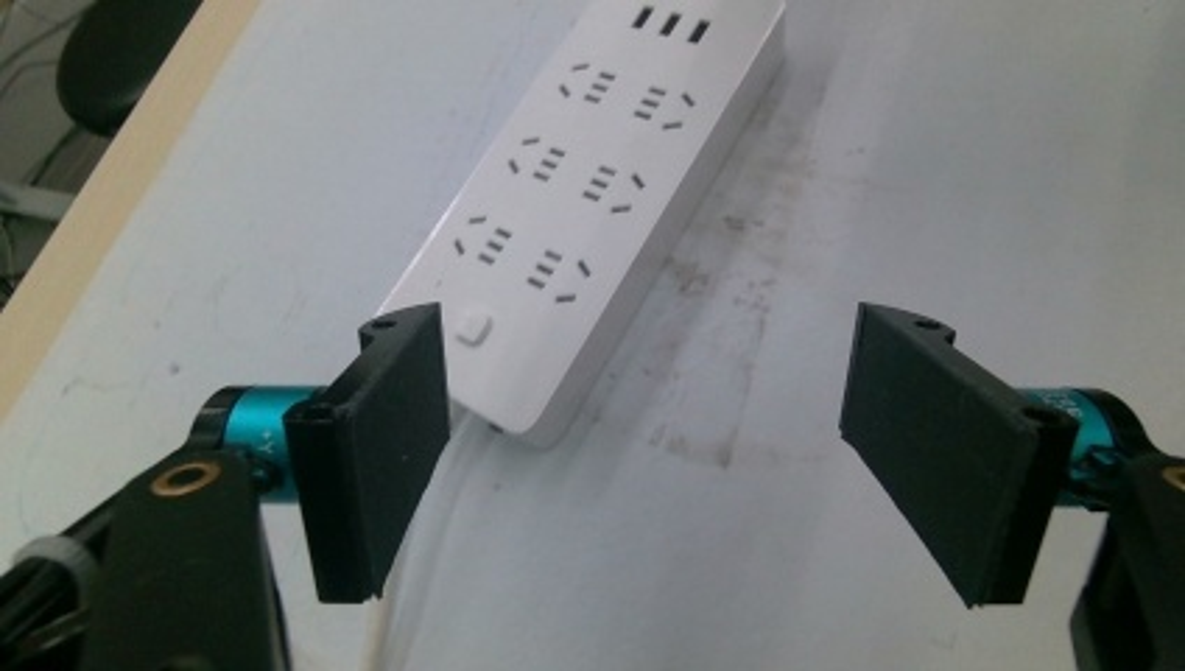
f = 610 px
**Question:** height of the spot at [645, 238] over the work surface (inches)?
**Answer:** 1.1 in.

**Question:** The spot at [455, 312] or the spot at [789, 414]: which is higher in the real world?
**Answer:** The spot at [455, 312].

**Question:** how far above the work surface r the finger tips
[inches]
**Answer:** 4.8 in.

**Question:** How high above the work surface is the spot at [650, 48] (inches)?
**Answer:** 1.2 in.

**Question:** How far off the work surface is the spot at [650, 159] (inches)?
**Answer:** 1.1 in.

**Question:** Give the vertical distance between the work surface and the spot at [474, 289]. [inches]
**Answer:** 1.2 in.

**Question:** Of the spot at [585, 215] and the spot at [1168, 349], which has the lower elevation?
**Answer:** The spot at [1168, 349].

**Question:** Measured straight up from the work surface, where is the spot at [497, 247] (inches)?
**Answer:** 1.2 in.

